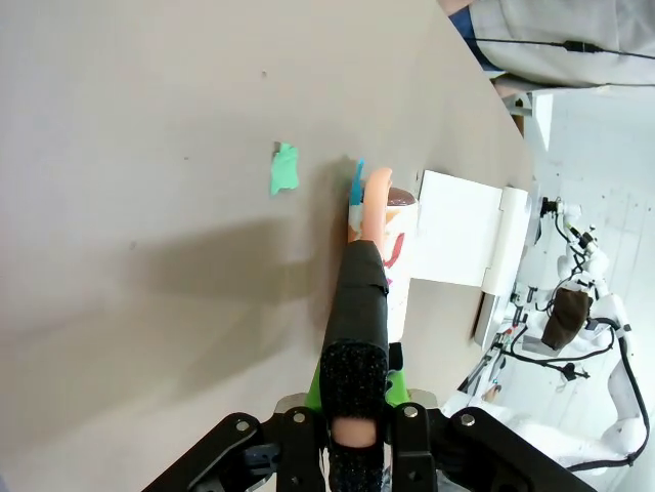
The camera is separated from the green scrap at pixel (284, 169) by 189 mm.
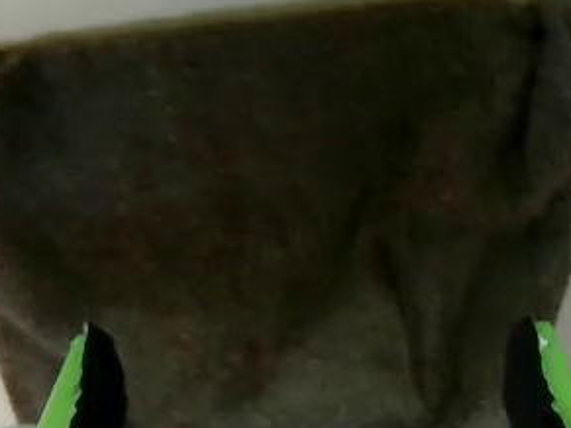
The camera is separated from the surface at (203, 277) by 172 mm.
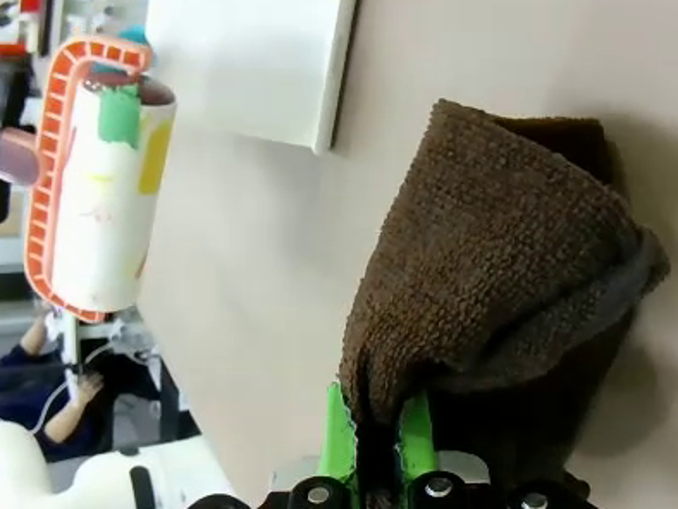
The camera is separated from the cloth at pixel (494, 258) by 119 mm.
